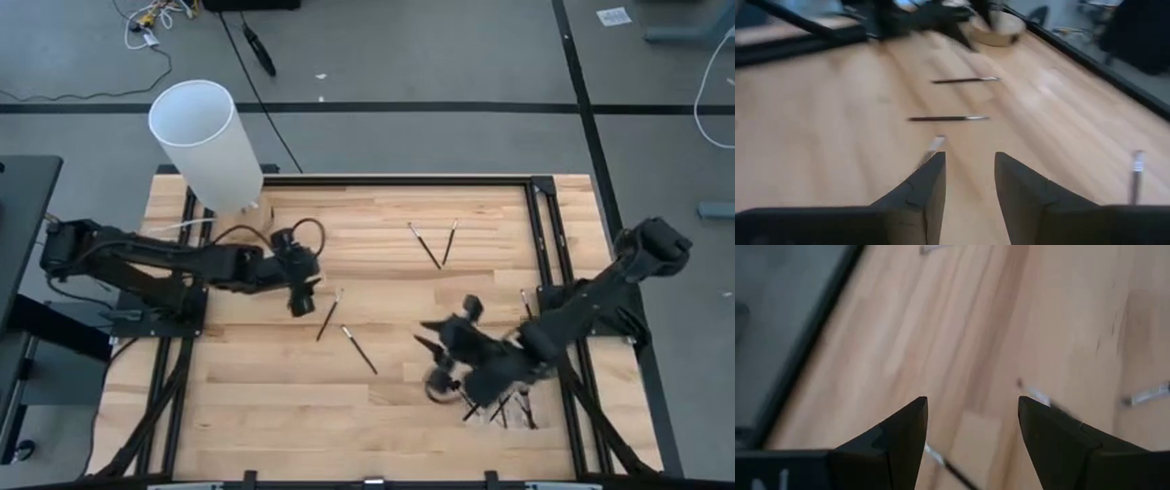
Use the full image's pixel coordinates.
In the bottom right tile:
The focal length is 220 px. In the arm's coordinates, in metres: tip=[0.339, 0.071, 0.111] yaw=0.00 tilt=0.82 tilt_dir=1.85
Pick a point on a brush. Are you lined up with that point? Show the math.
Brush: pixel (942, 462)
Spot straight below the gripper: (1000, 438)
Gap right in the picture ~ -0.060 m
Gap up in the picture ~ -0.021 m
Picture right, in the arm's axes = (cos(yaw), sin(yaw)) = (cos(0.00), sin(0.00)) = (1.000, 0.000)
Picture up, in the arm's axes = (-sin(yaw), cos(yaw)) = (0.000, 1.000)
Move = gap right * picture right + gap up * picture up = -0.060 * (1.000, 0.000) + (-0.021) * (0.000, 1.000) = (-0.060, -0.021) m
Goal = tip + move = (0.339, 0.071) + (-0.060, -0.021) = (0.279, 0.050) m
Length of the move = sqrt((-0.060)**2 + (-0.021)**2) = 0.064 m
Lined up (within 0.02 m)? 0.064 >= 0.02, so no
